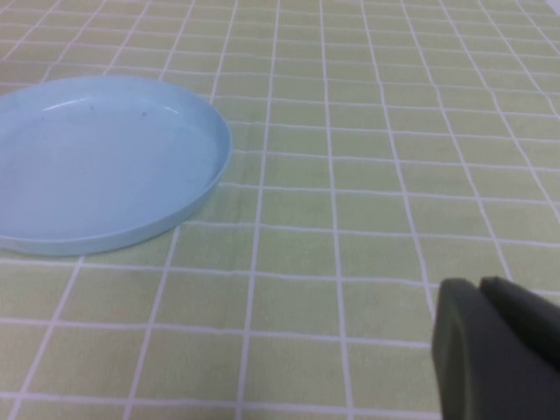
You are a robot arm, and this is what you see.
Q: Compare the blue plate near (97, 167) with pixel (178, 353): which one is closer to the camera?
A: Pixel (178, 353)
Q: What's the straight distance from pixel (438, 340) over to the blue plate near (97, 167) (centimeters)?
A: 31.6 cm
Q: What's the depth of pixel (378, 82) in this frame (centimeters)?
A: 49.6 cm
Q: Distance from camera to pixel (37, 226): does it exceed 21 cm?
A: Yep
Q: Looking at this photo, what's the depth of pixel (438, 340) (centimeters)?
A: 11.0 cm
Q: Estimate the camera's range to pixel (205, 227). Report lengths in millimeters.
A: 337 mm
